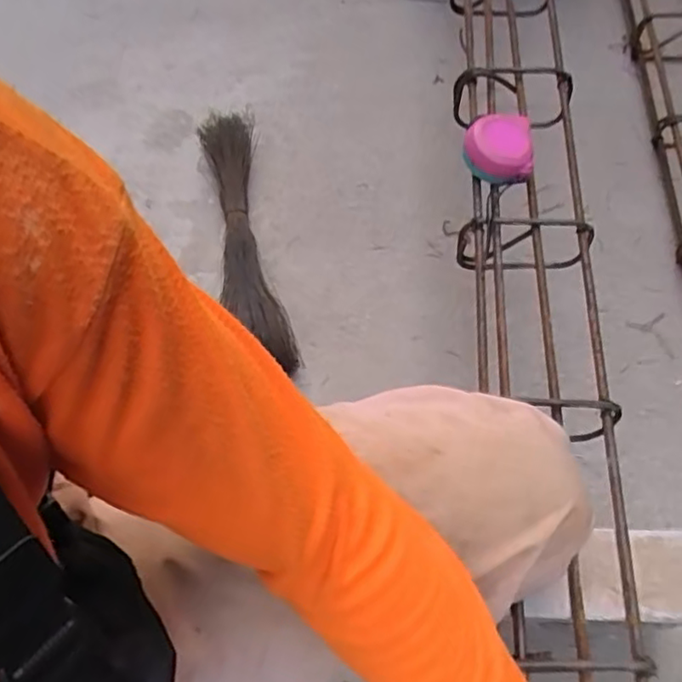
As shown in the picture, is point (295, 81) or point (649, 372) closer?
point (649, 372)

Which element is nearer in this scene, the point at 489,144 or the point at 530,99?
the point at 489,144

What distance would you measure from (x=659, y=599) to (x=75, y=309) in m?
0.527

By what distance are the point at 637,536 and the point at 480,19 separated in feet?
2.379

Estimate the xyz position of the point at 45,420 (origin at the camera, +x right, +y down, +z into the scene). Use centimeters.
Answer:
(-10.8, 2.9, 23.5)

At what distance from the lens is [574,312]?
78.3 cm

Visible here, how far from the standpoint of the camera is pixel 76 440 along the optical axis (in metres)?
0.247

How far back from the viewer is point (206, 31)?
1182 mm

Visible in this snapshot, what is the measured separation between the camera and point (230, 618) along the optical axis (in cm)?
43.2

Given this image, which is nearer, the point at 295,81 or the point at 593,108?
the point at 593,108

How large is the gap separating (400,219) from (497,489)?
1.972ft

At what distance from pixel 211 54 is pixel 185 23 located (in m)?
0.123

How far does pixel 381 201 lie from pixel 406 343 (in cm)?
24.8

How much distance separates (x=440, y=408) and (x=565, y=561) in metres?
0.142

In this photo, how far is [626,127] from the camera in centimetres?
96.6

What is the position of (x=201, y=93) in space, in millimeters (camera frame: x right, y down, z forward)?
(-237, -424, 1075)

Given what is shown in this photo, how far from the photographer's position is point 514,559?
0.428 meters

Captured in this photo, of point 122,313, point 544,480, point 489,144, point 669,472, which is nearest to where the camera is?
point 122,313

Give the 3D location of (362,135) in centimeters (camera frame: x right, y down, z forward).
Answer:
(3.5, -32.9, 100.2)

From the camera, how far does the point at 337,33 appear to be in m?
1.037

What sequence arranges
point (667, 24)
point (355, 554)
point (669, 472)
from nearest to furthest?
point (355, 554)
point (669, 472)
point (667, 24)

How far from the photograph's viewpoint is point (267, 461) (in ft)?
0.976

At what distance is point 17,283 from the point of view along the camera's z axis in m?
0.198
